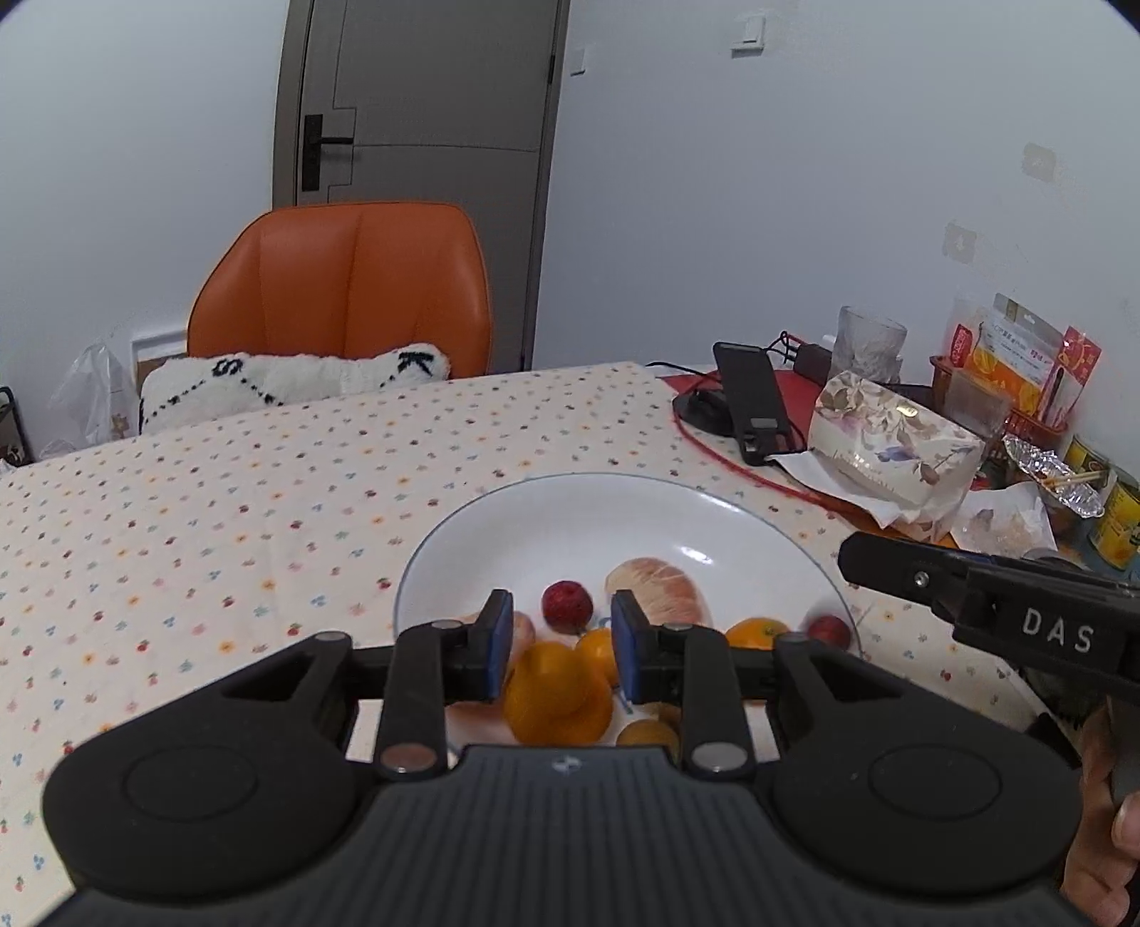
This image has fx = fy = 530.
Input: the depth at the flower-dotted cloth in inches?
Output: Looks like 9.6 inches.
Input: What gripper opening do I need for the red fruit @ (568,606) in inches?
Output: It's about 0.9 inches across.
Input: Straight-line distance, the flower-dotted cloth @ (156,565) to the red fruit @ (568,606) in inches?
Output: It comes to 9.6 inches.
